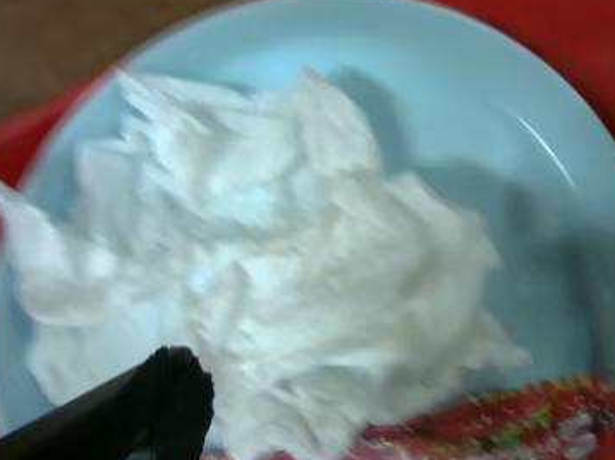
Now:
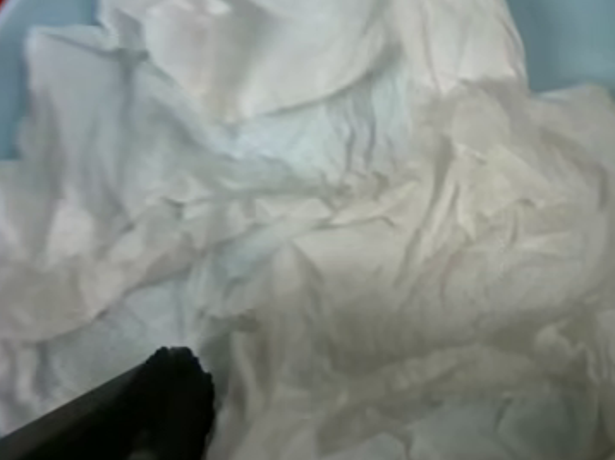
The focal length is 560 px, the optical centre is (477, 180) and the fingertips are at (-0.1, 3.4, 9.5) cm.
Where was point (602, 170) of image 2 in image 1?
[420, 221]
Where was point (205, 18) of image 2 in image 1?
[192, 135]
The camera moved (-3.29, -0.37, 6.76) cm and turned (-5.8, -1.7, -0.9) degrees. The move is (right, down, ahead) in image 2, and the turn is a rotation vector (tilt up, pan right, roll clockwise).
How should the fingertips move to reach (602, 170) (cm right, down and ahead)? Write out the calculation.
Same point in image 1: (420, 221)
Lens distortion: small
Without the rotation = (420, 221) rotated by (5.8, 1.7, 0.9) degrees = (437, 163)
Shift in x = 437 - 602 = -165 px
Pixels from centre = 437 - 477 = -40 px
Depth = (focal length * move right - pixels from centre * move ahead) / shift = (560 * (-3.29) - (-40) * 6.76) / (-165) = (-1842.4 - (-270.4)) / (-165) = -1572 / (-165) = 9.5 cm
Right of the camera = (x - centre x) * depth / focal length = (602 - 477) * 9.5 / 560 = 2.1 cm
Down from the camera = (y - centre y) * depth / focal length = (170 - 180) * 9.5 / 560 = -0.2 cm
From the fingertips = (right, down, depth) - fingertips = (2.1, -0.2, 9.5) - (-0.1, 3.4, 9.5) = (2.2, -3.6, 0.0) cm
Between the fingers? no
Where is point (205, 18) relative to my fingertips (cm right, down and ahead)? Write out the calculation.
Same point in image 1: (192, 135)
Lens distortion: small
Without the rotation = (192, 135) rotated by (5.8, 1.7, 0.9) degrees = (210, 74)
Shift in y = 74 - 18 = 56 px
Pixels from centre = 74 - 180 = -106 px
Depth = (focal length * move down - pixels from centre * move ahead) / shift = (560 * (-0.37) - (-106) * 6.76) / 56 = (-207.2 - (-716.56)) / 56 = 509.36 / 56 = 9.1 cm
Right of the camera = (x - centre x) * depth / focal length = (205 - 477) * 9.1 / 560 = -4.4 cm
Down from the camera = (y - centre y) * depth / focal length = (18 - 180) * 9.1 / 560 = -2.6 cm
From the fingertips = (right, down, depth) - fingertips = (-4.4, -2.6, 9.1) - (-0.1, 3.4, 9.5) = (-4.3, -6.0, -0.4) cm
Between the fingers? no
